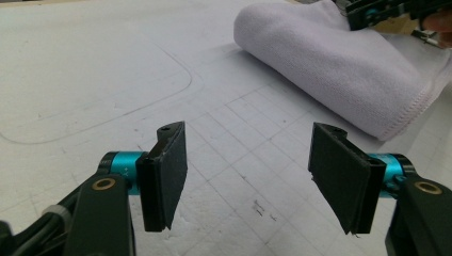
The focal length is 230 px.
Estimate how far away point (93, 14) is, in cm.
28.2
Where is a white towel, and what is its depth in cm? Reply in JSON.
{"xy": [375, 76], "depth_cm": 18.0}
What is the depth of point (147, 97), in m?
0.188
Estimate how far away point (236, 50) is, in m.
0.272
